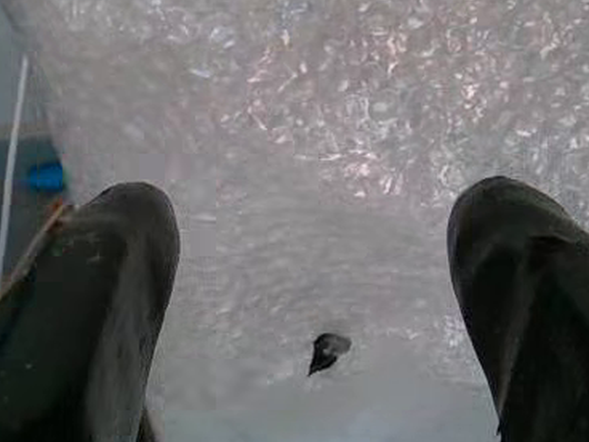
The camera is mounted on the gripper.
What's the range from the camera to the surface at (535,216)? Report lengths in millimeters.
86 mm
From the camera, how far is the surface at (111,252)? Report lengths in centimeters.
7.5 cm
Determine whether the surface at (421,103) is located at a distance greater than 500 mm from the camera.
no
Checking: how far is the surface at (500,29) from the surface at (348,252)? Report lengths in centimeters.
10.9 cm
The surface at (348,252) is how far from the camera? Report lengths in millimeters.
270 mm
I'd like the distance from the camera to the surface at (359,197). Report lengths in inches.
9.7 in
